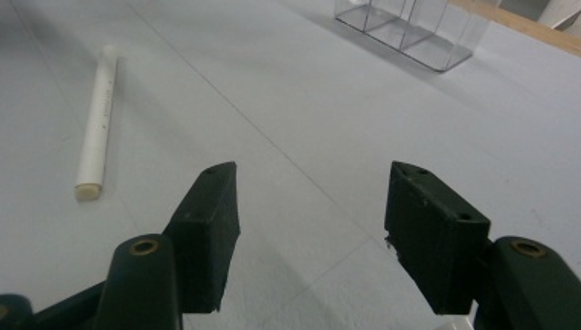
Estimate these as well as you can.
Depth-wise, which is further back, the surface at 263,171 or the surface at 246,97? Answer in a sentence.
Answer: When the surface at 263,171 and the surface at 246,97 are compared by camera distance, the farther is the surface at 246,97.
How far is it from the surface at 263,171 over to the surface at 388,98? Roughly is fine. Answer in a sentence.
Answer: The straight-line distance between the surface at 263,171 and the surface at 388,98 is 5 in.
the depth at the surface at 537,29? Roughly is fine. Answer in a sentence.
Answer: Along the camera's viewing axis, the surface at 537,29 is 15 in out.
the depth at the surface at 121,86? Roughly is fine. Answer in a sentence.
Answer: The range from the camera to the surface at 121,86 is 10 in.
What's the length of the vector from the surface at 537,29 to the surface at 407,280? Roughly is fine. Answer in a sentence.
Answer: The distance from the surface at 537,29 to the surface at 407,280 is 16 in.
Pick the nearer of the surface at 388,98 and the surface at 407,280. Answer in a sentence.
Answer: Comparing the surface at 388,98 with the surface at 407,280, the nearer to the camera is the surface at 407,280.
Give the 3D distance separating the surface at 246,97 and the surface at 121,86. Roughly is fine. Answer in a sentence.
Answer: The vector from the surface at 246,97 to the surface at 121,86 has a length of 4 in.
The surface at 223,171 — depth? Roughly is fine. Tell me briefly.
Answer: The surface at 223,171 is at a depth of 4 in.
